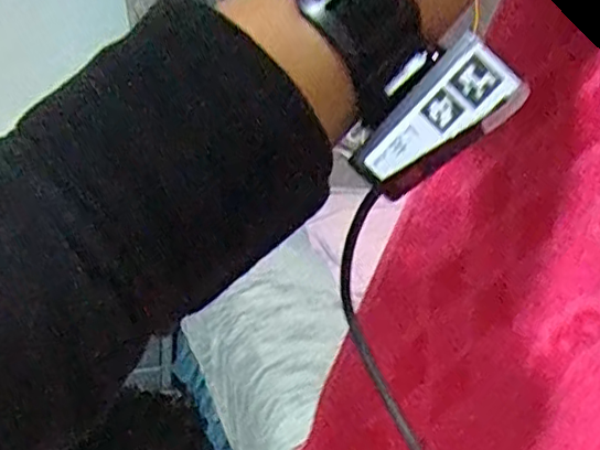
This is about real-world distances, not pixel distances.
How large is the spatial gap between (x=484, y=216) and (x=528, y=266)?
0.037 metres

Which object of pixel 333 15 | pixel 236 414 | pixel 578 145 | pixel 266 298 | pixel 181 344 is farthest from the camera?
pixel 181 344

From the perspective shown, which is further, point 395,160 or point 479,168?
point 479,168

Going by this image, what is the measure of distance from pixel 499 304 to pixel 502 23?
159mm

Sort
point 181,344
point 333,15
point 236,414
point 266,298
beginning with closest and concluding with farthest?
point 333,15 → point 236,414 → point 266,298 → point 181,344

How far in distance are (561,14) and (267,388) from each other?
63.1 centimetres

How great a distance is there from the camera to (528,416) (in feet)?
1.248

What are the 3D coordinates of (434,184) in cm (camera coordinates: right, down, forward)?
(7.8, -2.3, 39.1)

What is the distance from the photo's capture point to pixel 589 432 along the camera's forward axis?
0.362m

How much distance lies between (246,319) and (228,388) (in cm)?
11.0

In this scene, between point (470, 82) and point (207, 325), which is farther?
point (207, 325)

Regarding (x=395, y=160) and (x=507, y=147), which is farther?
(x=507, y=147)

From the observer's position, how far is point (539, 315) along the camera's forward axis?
37.9 centimetres

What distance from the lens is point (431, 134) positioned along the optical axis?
263 mm

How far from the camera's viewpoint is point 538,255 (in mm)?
381

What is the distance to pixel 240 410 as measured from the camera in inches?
34.91

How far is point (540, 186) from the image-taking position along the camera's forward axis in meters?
0.378

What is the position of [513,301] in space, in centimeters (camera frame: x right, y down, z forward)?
(12.3, 4.4, 38.8)

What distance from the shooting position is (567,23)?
0.356 m

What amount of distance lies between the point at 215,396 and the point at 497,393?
652mm

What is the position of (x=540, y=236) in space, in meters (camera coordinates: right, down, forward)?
(0.136, 0.007, 0.380)

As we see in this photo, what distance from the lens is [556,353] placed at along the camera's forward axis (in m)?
0.371

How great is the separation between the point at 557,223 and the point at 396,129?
0.517 ft
